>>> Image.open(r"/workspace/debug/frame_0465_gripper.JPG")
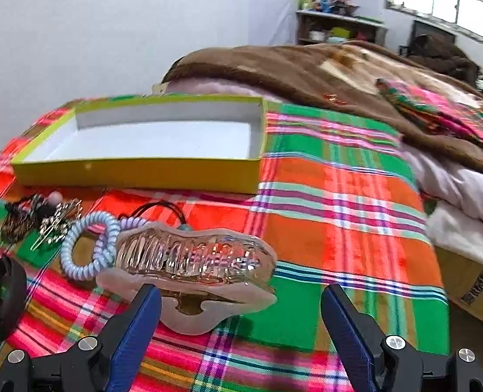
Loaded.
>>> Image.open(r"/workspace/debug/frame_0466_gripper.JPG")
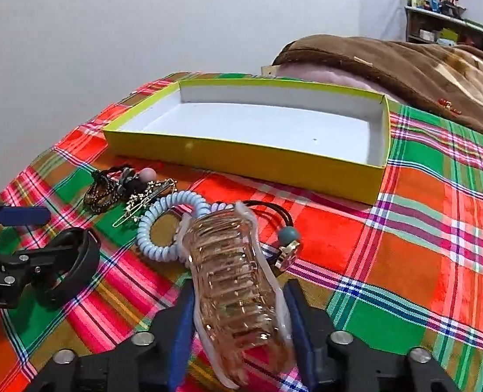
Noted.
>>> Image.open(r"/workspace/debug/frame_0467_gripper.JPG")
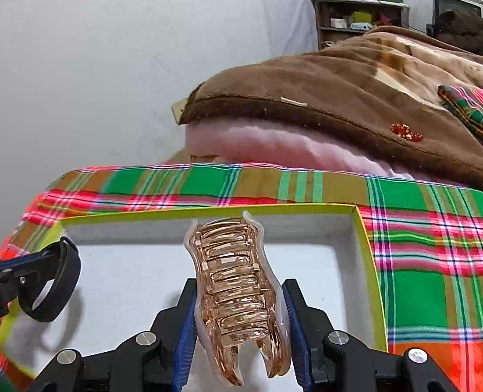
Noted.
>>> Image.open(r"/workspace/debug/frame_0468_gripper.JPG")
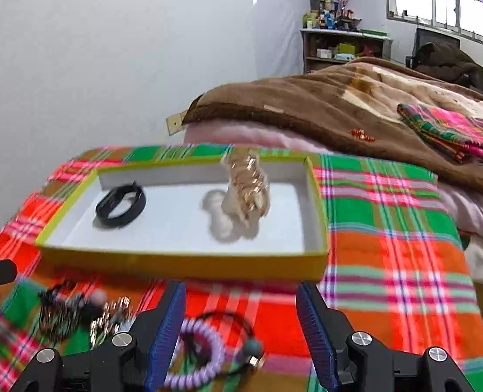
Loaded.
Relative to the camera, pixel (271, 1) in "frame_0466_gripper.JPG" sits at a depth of 102cm.
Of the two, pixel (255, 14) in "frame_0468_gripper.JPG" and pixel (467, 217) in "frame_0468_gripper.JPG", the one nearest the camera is pixel (467, 217) in "frame_0468_gripper.JPG".
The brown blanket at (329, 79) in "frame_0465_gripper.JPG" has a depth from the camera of 59cm.
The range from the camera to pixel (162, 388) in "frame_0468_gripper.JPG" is 14cm.
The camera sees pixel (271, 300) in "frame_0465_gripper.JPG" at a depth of 11cm.
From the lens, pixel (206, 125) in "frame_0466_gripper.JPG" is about 30cm away.
